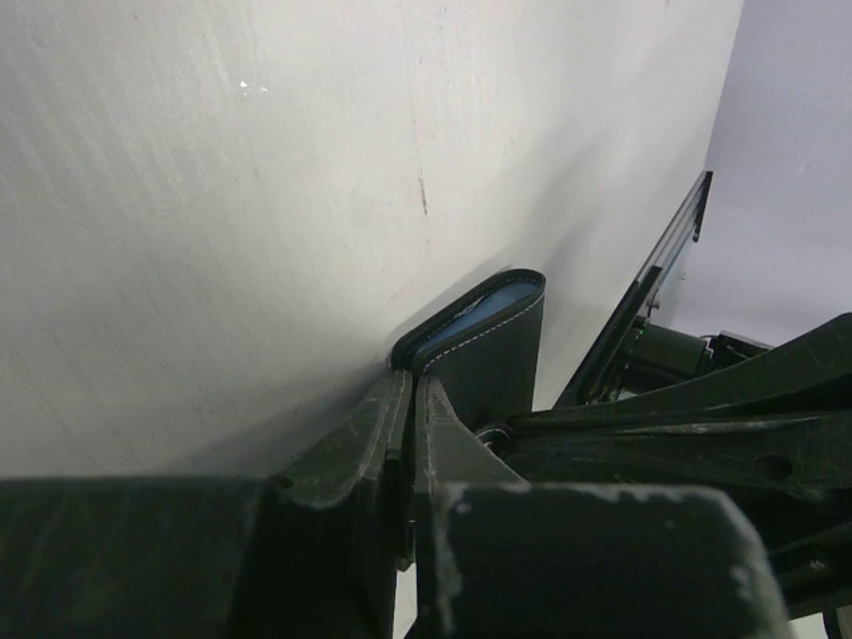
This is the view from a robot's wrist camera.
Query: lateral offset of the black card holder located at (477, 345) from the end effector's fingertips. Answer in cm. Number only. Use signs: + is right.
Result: 1.8
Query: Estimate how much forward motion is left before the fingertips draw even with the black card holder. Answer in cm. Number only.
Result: 1.4
